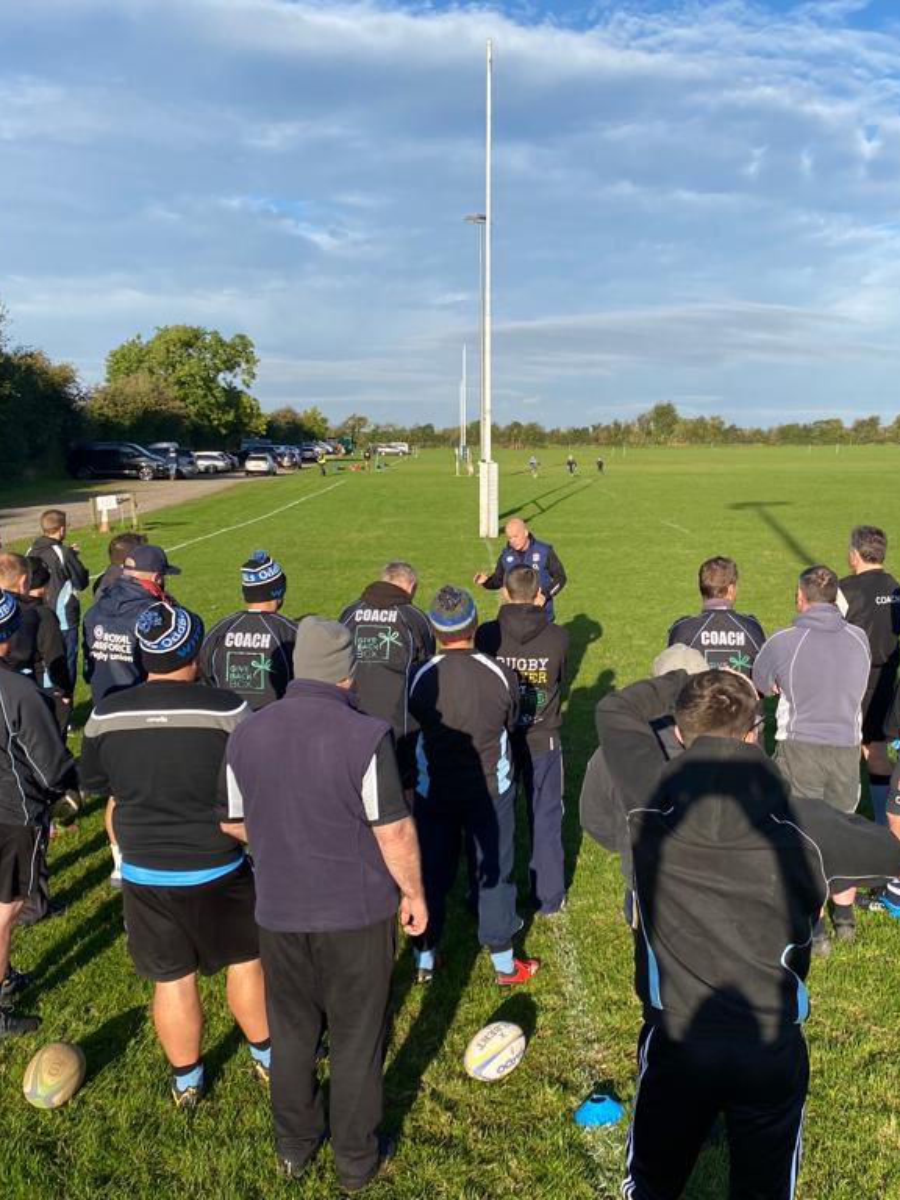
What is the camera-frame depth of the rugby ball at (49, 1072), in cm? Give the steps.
Opposite edges: (53, 1042), (53, 1110)
Actual size across the line of sight ≈ 28.7 cm
Size in the image = 1110 − 1042 = 68 px
Focal length ≈ 940 px
Depth = focal length × actual size ÷ size in the image = 940 × 28.7 ÷ 68 = 396.7 cm
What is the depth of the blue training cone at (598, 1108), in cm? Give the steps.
Opposite edges: (573, 1112), (624, 1112)
Actual size across the line of sight ≈ 21.5 cm
Size in the image = 624 − 573 = 51 px
Depth = focal length × actual size ÷ size in the image = 940 × 21.5 ÷ 51 = 396.3 cm
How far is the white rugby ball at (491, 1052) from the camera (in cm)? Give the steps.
Opposite edges: (464, 1052), (524, 1052)
Actual size across the line of sight ≈ 27.2 cm
Size in the image = 524 − 464 = 60 px
Depth = focal length × actual size ÷ size in the image = 940 × 27.2 ÷ 60 = 426.1 cm
